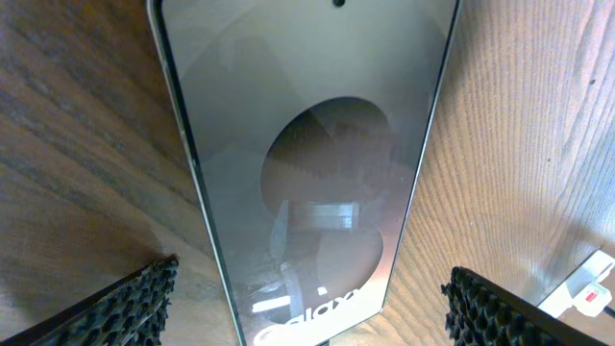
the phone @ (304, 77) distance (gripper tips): 60 mm.
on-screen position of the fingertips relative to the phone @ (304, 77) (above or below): Below.
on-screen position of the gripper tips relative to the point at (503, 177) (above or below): Below.
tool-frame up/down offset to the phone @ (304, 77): Up 60 mm.
